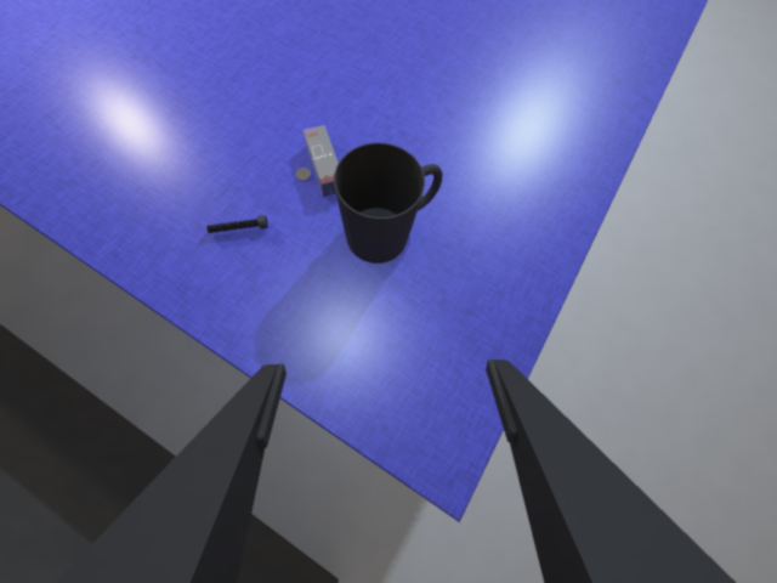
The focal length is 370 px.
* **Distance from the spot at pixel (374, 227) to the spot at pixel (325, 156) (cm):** 15.4 cm
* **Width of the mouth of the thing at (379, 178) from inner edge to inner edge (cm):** 7.9 cm
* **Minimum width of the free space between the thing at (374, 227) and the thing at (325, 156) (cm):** 3.3 cm
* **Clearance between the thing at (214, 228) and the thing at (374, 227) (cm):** 8.8 cm
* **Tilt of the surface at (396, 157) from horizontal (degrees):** 88°
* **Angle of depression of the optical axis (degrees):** 70°
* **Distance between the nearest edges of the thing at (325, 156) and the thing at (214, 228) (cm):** 7.0 cm
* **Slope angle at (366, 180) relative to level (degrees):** 87°
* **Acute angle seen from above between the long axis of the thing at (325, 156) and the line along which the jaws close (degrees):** 72°
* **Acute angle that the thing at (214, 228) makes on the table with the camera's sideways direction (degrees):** 11°
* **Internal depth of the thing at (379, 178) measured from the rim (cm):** 10.1 cm
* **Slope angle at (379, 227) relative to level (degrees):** 88°
